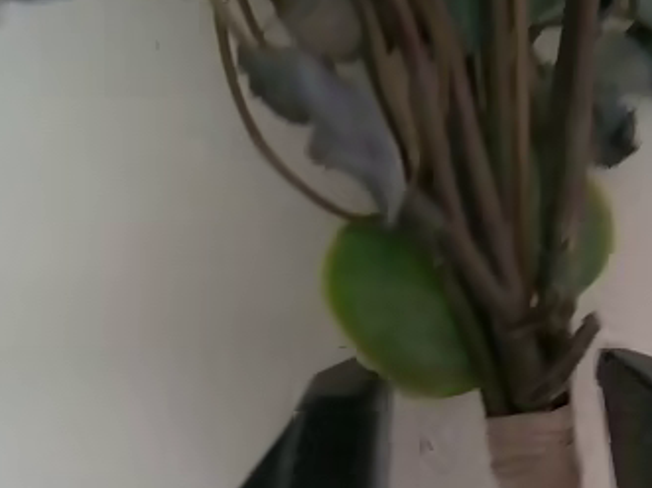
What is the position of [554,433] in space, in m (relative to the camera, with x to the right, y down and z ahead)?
(0.030, 0.025, 0.098)

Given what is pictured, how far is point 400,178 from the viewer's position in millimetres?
100

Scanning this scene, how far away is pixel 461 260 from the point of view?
99 millimetres

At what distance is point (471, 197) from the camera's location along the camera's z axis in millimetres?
100

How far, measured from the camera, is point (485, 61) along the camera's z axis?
102mm

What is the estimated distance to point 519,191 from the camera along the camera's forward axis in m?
0.101

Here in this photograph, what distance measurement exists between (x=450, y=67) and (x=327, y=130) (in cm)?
1.8

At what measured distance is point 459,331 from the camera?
4.02 inches

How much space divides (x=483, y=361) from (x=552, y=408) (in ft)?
0.037

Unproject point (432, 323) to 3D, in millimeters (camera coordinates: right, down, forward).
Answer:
(14, 11, 103)

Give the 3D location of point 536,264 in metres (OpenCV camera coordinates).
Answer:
(0.028, 0.003, 0.101)

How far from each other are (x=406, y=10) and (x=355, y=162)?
2.1cm

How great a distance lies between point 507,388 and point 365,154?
0.036 m

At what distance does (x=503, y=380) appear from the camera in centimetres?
10.0

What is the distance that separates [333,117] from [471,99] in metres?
0.018

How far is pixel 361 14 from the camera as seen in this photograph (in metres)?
0.103

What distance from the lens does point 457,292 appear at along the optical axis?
0.101 metres

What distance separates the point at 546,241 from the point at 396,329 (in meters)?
0.023
